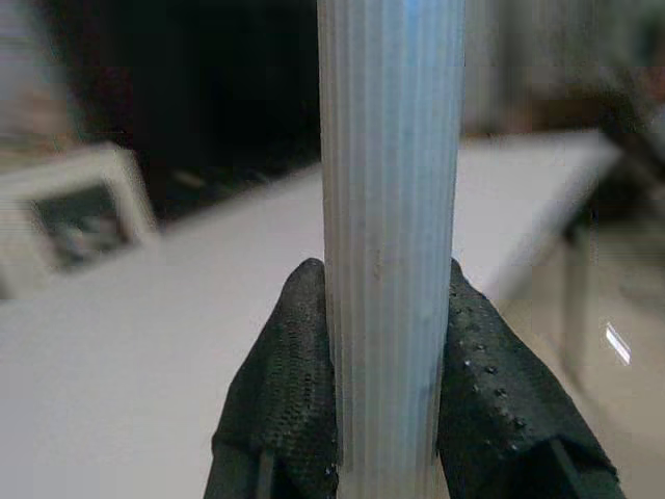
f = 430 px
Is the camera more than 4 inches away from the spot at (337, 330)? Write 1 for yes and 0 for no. 0
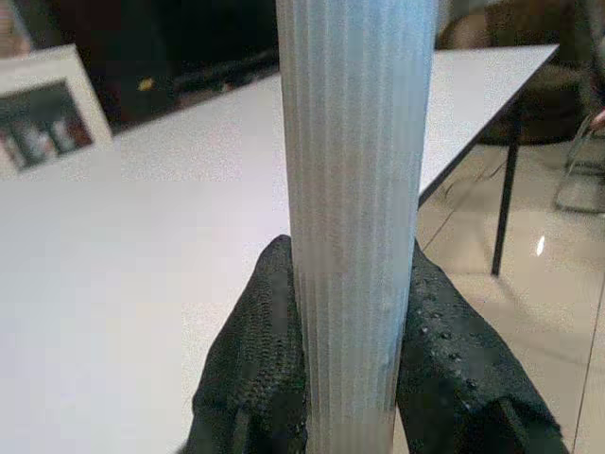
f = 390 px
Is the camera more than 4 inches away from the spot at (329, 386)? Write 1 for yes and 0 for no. 0
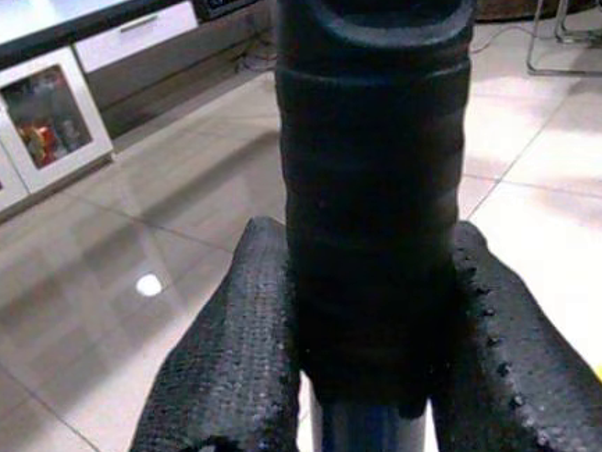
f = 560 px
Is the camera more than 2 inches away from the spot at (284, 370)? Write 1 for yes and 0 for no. 1
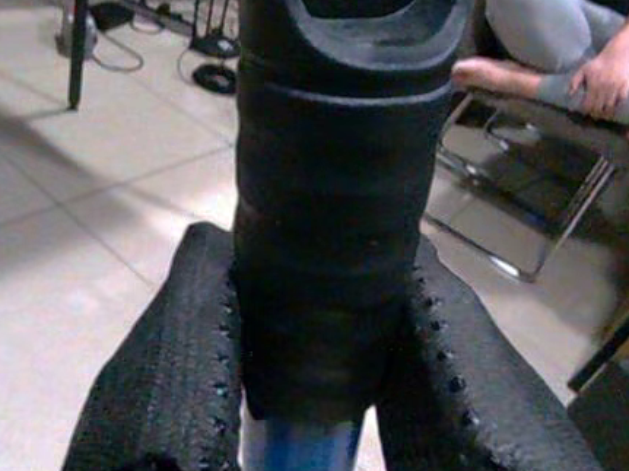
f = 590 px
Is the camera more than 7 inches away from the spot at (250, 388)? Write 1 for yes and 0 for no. 0
